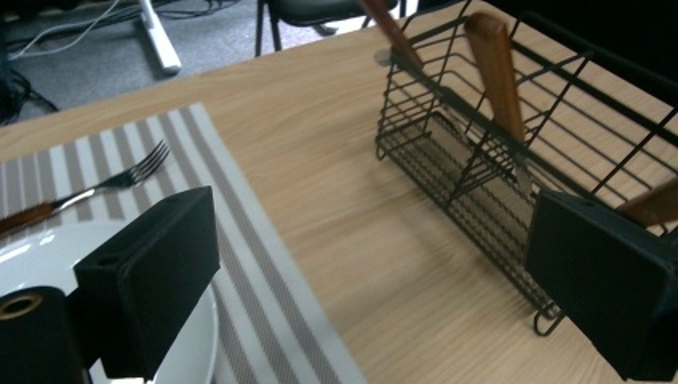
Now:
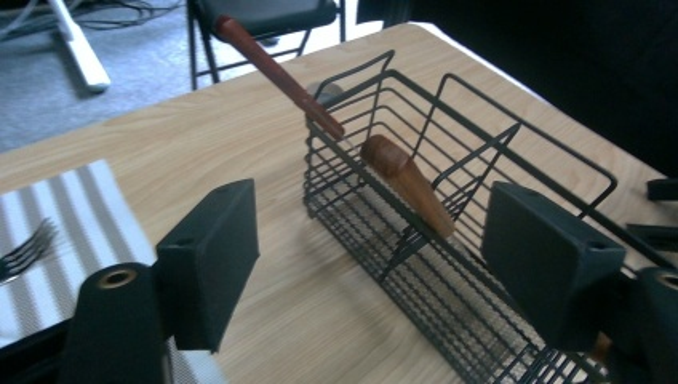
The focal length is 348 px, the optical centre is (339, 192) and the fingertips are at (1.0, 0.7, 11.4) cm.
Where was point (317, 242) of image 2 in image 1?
[385, 179]
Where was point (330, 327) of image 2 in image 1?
[396, 247]
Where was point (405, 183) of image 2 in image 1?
[498, 51]
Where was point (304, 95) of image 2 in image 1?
[394, 25]
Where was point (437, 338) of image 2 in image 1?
[499, 262]
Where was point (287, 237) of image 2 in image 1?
[357, 174]
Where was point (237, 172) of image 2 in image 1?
[313, 119]
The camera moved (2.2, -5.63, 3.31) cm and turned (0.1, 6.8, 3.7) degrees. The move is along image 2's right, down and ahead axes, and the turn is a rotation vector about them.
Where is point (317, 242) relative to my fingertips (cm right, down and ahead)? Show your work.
Match in image 1: (385, 179)
Lens distortion: small
Without the rotation = (385, 179) rotated by (-0.1, -6.8, -3.7) degrees = (343, 178)
Parallax in y = 178 - 242 = -64 px
Pixels from centre = 178 - 192 = -14 px
Depth = (focal length × move down - pixels from centre × move ahead) / parallax = (348 × (-5.63) - (-14) × 3.31) / (-64) = (-1959.24 - (-46.34)) / (-64) = -1912.9 / (-64) = 29.9 cm
Right of the camera = (x - centre x) × depth / focal length = (317 - 339) × 29.9 / 348 = -1.9 cm
Down from the camera = (y - centre y) × depth / focal length = (242 - 192) × 29.9 / 348 = 4.3 cm
From the fingertips = (right, down, depth) - fingertips = (-1.9, 4.3, 29.9) - (1.0, 0.7, 11.4) = (-2.9, 3.6, 18.5) cm
Between the fingers? no
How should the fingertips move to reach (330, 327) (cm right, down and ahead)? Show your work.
Match in image 1: (396, 247)
Lens distortion: small
Without the rotation = (396, 247) rotated by (-0.1, -6.8, -3.7) degrees = (358, 244)
Parallax in y = 244 - 327 = -83 px
Pixels from centre = 244 - 192 = 52 px
Depth = (focal length × move down - pixels from centre × move ahead) / parallax = (348 × (-5.63) - 52 × 3.31) / (-83) = (-1959.24 - 172.12) / (-83) = -2131.36 / (-83) = 25.7 cm
Right of the camera = (x - centre x) × depth / focal length = (330 - 339) × 25.7 / 348 = -0.7 cm
Down from the camera = (y - centre y) × depth / focal length = (327 - 192) × 25.7 / 348 = 10.0 cm
From the fingertips = (right, down, depth) - fingertips = (-0.7, 10.0, 25.7) - (1.0, 0.7, 11.4) = (-1.7, 9.3, 14.3) cm
Between the fingers? no
